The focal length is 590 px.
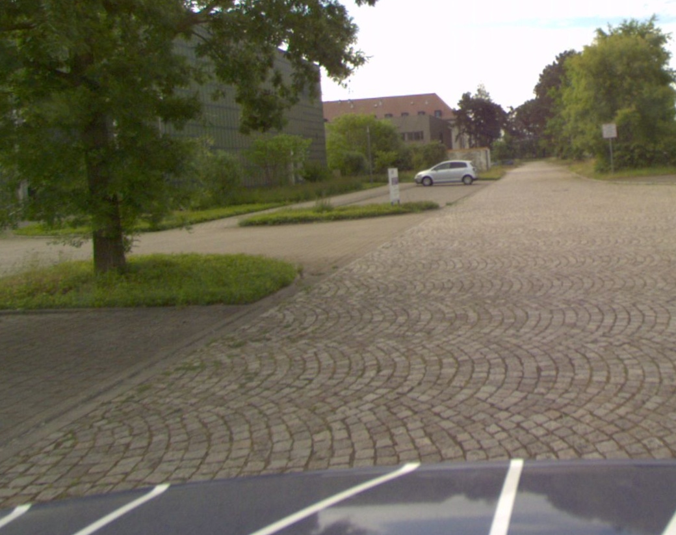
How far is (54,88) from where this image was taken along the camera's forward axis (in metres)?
9.09

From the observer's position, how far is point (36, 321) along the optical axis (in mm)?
8153

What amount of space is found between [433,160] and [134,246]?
37.0m

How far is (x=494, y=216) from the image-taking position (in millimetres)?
15928

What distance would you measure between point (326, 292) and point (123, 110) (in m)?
3.46

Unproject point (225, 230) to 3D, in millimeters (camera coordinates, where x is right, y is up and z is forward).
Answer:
(-2809, 1088, 18208)

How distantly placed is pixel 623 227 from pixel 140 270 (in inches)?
337

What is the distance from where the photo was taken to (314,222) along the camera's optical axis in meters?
17.2

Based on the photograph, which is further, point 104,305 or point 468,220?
point 468,220

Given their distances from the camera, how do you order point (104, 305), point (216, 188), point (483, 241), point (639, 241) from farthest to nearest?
point (216, 188) → point (483, 241) → point (639, 241) → point (104, 305)

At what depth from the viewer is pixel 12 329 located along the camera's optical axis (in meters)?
8.12

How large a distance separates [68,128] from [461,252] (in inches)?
232

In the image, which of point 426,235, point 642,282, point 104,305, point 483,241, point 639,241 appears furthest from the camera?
point 426,235

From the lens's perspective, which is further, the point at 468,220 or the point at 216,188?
the point at 216,188

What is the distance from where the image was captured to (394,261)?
10.3 m

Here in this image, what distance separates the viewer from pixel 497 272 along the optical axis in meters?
8.30

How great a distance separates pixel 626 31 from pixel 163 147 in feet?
116

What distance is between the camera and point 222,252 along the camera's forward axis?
13.5 meters

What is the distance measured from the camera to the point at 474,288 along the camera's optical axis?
7.53m

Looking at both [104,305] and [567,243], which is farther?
[567,243]

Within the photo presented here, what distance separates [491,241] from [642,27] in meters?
31.8

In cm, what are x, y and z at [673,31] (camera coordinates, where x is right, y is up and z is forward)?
(2212, 1537, 3355)

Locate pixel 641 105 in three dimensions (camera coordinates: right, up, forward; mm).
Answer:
(16392, 8489, 28513)
